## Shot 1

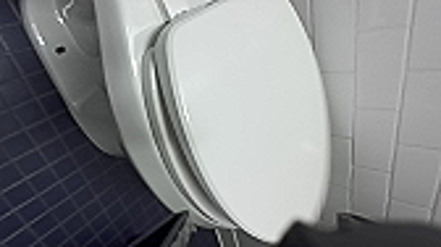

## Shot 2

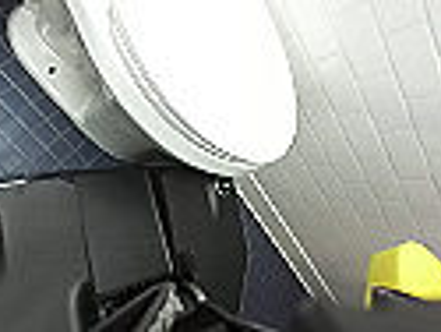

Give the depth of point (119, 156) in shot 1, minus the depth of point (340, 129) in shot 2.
-136 millimeters
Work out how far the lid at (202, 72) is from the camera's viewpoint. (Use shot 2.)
565 millimeters
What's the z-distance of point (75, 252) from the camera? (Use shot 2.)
553 millimeters
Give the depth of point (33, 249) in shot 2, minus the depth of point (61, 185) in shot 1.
-93 millimeters
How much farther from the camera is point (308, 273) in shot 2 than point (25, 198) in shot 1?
916 millimeters
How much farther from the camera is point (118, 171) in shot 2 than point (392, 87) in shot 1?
206 millimeters
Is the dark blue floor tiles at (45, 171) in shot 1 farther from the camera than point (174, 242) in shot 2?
Nope
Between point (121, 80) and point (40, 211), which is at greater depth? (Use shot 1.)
Point (40, 211)
